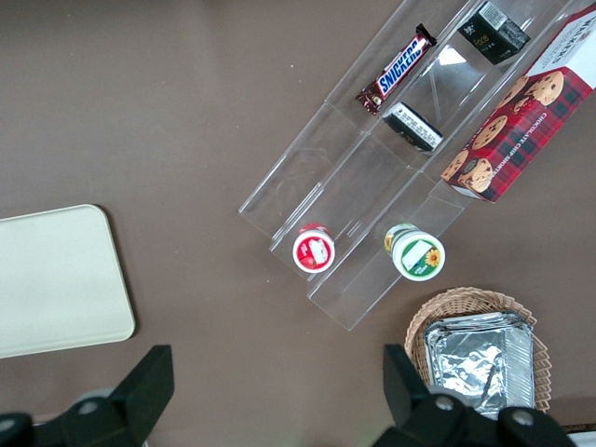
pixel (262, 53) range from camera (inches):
23
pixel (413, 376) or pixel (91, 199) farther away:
pixel (91, 199)
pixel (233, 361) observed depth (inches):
27
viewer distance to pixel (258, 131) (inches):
24
